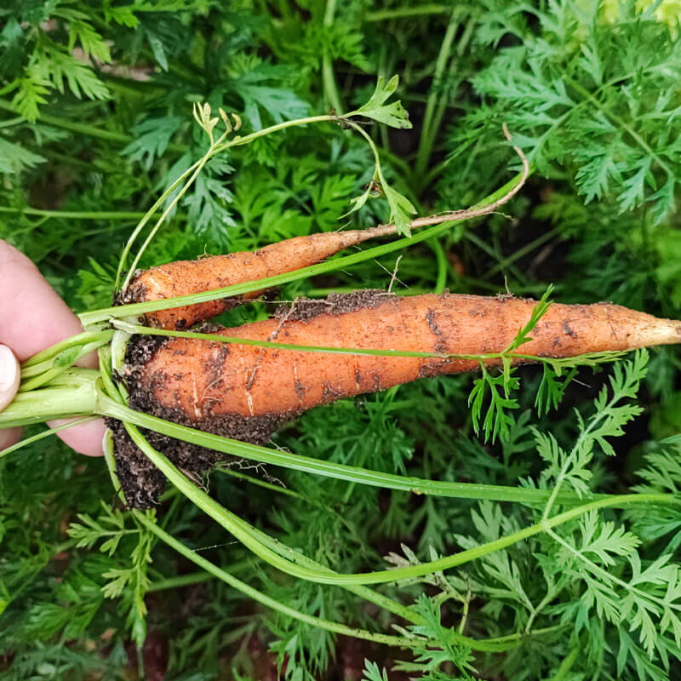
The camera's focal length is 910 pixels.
The small carrot seen at (267, 266) — how long is it? A rough figure will do. Don't use digits.
One hundred seventeen millimetres
Compute the depth of the curved stem seen at (366, 576) in camera coordinates. A rough figure will do. Don't use digits.
Two hundred nineteen millimetres
how far is the curved stem seen at (366, 576) from the small carrot seen at (267, 266) in real life
A rough figure will do. Don't use digits.
Ninety millimetres
